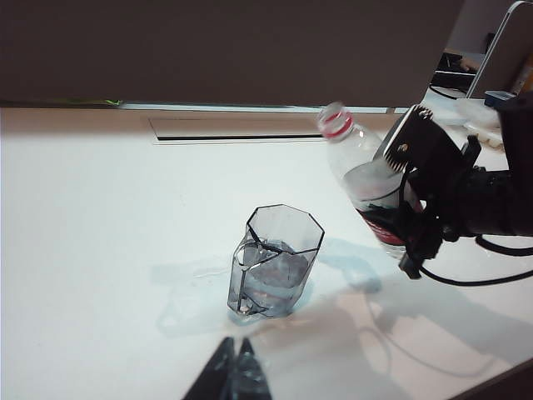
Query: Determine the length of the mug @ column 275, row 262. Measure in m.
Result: 0.123m
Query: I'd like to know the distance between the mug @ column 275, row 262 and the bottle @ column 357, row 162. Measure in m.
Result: 0.123m
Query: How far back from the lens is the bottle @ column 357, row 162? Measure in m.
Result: 0.361m
